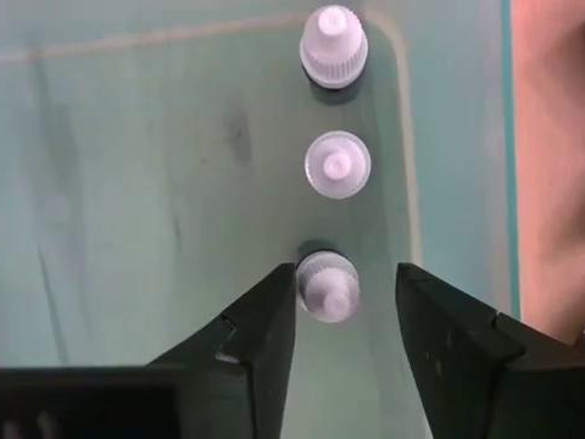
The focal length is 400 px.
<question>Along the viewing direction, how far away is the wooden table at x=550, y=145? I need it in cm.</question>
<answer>around 12.8 centimetres</answer>
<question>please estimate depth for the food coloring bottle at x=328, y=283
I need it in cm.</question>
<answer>around 10.8 centimetres</answer>
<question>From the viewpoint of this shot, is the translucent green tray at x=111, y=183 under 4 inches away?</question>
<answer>no</answer>
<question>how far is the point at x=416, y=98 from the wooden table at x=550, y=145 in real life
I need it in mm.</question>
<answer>around 48 millimetres</answer>
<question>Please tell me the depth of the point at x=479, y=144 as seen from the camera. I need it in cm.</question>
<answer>around 13.1 centimetres</answer>
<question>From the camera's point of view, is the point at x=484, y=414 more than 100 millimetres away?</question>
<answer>no</answer>
